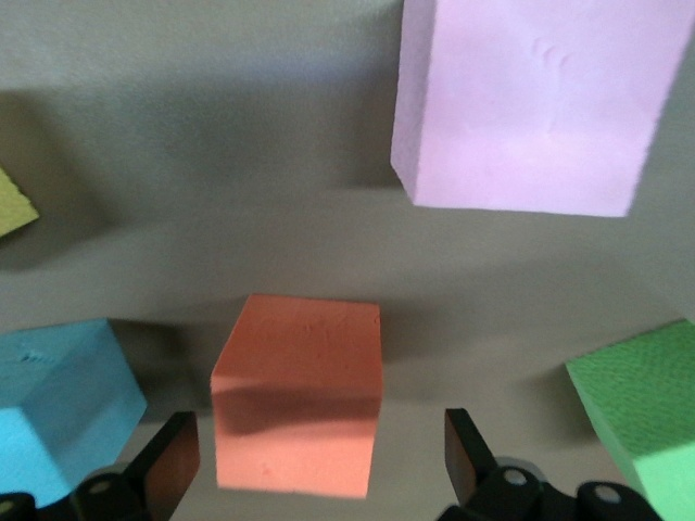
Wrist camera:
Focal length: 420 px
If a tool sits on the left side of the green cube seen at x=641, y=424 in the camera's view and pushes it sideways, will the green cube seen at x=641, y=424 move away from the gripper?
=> Yes.
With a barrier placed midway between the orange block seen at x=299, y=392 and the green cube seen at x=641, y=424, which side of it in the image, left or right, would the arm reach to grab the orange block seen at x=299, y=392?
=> Left.
